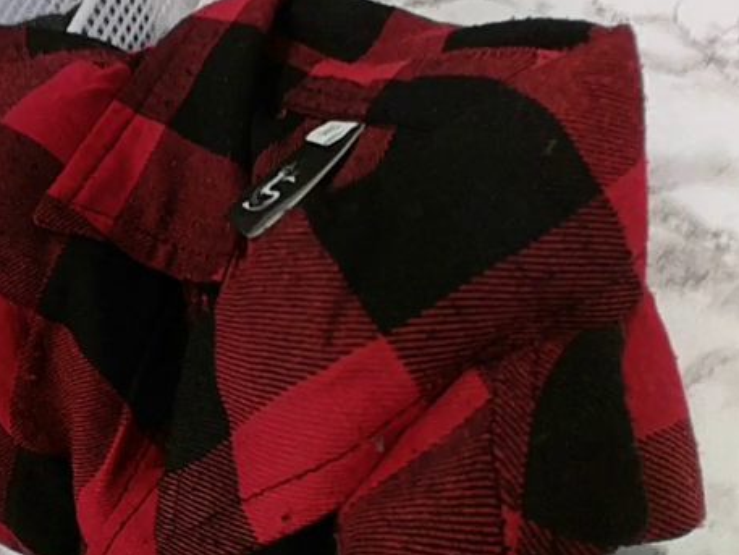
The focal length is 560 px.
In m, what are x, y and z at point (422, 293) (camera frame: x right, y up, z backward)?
(0.008, -0.002, -0.079)

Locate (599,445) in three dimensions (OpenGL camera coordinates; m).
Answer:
(0.029, -0.021, -0.064)

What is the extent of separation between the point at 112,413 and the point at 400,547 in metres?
0.078

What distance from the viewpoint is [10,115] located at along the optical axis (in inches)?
4.65

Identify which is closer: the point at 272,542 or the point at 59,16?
the point at 272,542

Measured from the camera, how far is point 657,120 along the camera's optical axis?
0.877ft

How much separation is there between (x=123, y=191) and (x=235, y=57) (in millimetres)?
41

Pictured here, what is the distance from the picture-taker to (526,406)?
7.0cm

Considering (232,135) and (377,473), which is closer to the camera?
(377,473)

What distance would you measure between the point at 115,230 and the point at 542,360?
0.306ft

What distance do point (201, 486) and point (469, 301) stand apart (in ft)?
0.173

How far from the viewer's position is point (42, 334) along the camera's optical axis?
4.45 inches

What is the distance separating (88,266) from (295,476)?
0.231 ft

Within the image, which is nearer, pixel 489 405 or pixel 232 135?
pixel 489 405

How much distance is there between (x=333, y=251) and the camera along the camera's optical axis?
9.1cm

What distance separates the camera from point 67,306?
0.371ft

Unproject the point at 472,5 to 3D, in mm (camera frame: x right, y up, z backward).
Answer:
(70, 178, -334)

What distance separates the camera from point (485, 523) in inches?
2.47

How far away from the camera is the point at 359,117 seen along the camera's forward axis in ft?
0.362

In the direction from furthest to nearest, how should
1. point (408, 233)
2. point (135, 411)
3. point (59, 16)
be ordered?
point (59, 16)
point (135, 411)
point (408, 233)

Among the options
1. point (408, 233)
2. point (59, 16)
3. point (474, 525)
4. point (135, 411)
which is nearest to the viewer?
point (474, 525)

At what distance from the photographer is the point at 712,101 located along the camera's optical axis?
0.256m
